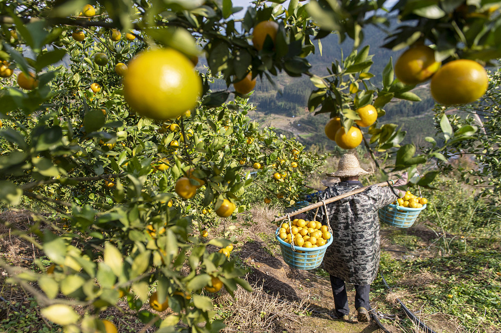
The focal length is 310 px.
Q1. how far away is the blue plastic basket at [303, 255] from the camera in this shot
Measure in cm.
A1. About 253.7 centimetres.

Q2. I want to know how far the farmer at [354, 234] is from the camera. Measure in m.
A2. About 2.905 metres.

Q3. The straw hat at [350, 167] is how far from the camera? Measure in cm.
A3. About 326.8 centimetres.

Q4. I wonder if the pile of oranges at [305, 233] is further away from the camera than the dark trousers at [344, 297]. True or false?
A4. False.

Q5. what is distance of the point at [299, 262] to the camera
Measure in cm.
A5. About 259.2 centimetres.

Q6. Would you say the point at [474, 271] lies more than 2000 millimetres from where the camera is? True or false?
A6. True.

